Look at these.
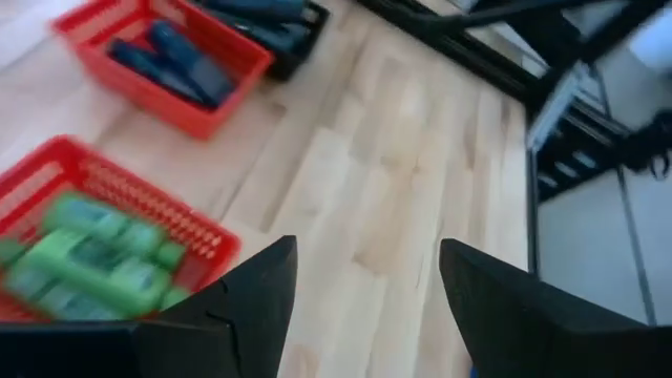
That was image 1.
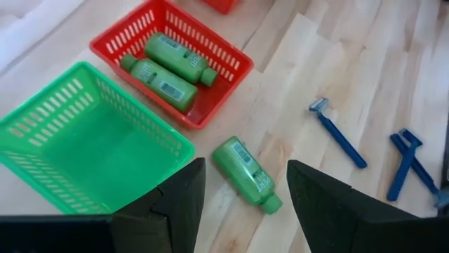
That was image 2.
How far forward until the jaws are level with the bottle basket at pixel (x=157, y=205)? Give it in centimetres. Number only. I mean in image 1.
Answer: 13.8
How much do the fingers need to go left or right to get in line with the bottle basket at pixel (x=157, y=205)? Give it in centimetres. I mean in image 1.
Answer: left 14.6
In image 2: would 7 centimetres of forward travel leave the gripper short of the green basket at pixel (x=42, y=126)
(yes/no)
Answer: Yes
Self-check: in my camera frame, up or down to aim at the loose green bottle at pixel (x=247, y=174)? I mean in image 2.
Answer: down
